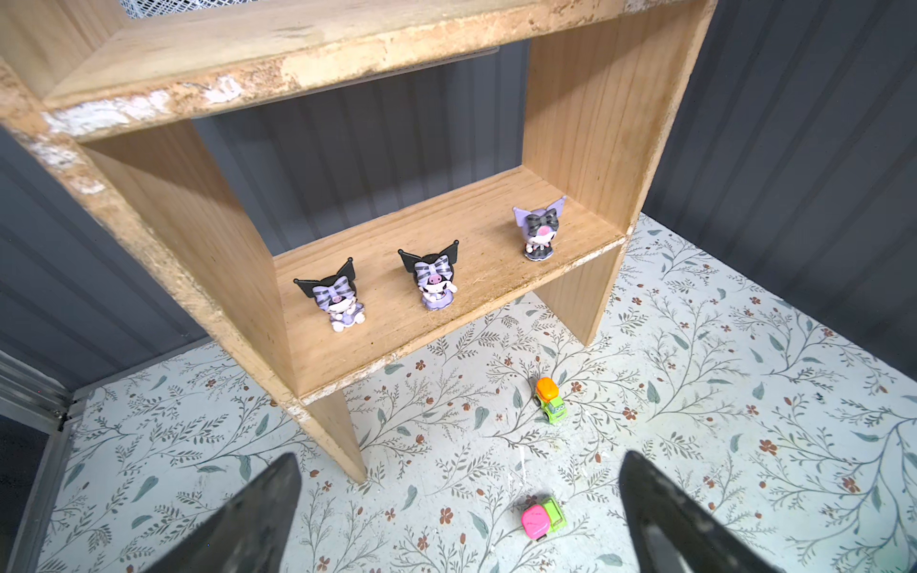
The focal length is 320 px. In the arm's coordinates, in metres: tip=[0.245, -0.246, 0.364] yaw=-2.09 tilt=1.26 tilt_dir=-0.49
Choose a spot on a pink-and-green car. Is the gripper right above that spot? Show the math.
Pink-and-green car: pixel (543, 518)
Spot straight below the gripper: below the image
Error right in the image ≈ 0.070 m
Error up in the image ≈ 0.053 m
Image right, in the arm's axes = (cos(yaw), sin(yaw)) = (cos(-2.09), sin(-2.09)) = (-0.496, -0.868)
Image up, in the arm's axes = (-sin(yaw), cos(yaw)) = (0.868, -0.496)
Move = error right · image right + error up · image up = 0.070 · (-0.496, -0.868) + 0.053 · (0.868, -0.496) = (0.011, -0.087) m
New position = tip + move = (0.245, -0.246) + (0.011, -0.087) = (0.256, -0.333) m
Length of the move = √(0.011² + (-0.087)²) = 0.088 m
Lined up (within 0.02 m)? 0.088 ≥ 0.02, so no
